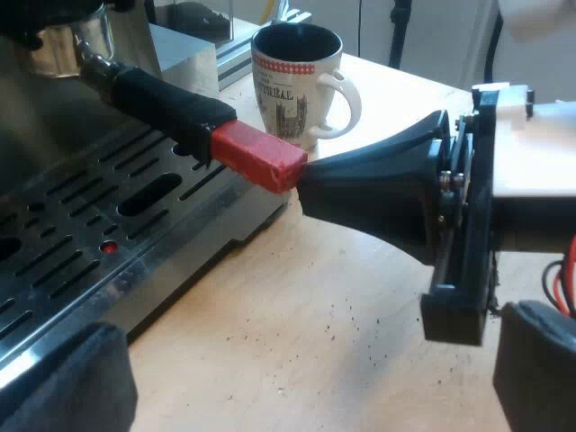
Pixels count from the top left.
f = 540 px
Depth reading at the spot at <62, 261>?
13.5 inches
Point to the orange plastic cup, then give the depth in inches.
I can't tell, because I don't see any orange plastic cup.
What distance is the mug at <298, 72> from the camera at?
18.5 inches
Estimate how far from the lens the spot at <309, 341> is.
14.4 inches
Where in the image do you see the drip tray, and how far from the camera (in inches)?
<85, 238>, 14.1 inches
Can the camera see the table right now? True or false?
True
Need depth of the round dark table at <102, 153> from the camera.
The camera can't see the round dark table from here.
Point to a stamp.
There isn't a stamp in this view.
